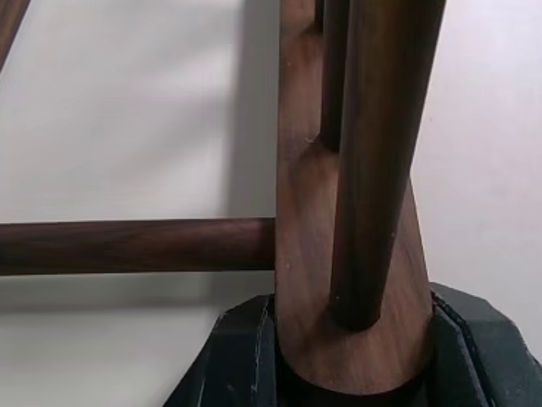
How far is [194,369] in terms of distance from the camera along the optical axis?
2.81 inches

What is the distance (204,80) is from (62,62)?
0.134 feet

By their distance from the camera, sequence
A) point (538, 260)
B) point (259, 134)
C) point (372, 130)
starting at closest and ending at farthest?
1. point (372, 130)
2. point (538, 260)
3. point (259, 134)

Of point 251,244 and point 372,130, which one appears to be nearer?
point 372,130

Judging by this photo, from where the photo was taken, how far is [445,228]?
0.11 m

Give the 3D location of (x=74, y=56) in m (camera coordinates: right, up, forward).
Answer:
(-0.053, 0.039, 0.163)

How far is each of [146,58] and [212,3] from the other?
0.097 ft

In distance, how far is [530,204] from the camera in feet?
0.38

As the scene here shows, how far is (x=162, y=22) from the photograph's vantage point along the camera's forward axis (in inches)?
6.71

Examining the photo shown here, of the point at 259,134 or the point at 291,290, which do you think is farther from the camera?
the point at 259,134

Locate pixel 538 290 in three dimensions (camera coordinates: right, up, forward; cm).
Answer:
(4.9, -1.6, 10.4)

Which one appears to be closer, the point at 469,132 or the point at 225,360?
the point at 225,360

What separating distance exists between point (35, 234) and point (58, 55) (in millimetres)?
80

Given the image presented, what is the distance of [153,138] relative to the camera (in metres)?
0.14

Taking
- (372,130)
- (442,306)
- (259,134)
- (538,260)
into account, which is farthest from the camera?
(259,134)

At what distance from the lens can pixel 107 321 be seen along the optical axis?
10.5 cm

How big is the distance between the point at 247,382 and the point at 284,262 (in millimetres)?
27

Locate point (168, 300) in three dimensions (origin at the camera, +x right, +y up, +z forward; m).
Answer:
(-0.019, -0.018, 0.106)

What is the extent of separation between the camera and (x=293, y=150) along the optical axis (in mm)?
108

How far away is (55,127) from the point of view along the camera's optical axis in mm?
144

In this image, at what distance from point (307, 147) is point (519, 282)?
46 mm

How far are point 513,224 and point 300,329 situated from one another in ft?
0.18

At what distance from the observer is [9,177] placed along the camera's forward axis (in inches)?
5.26
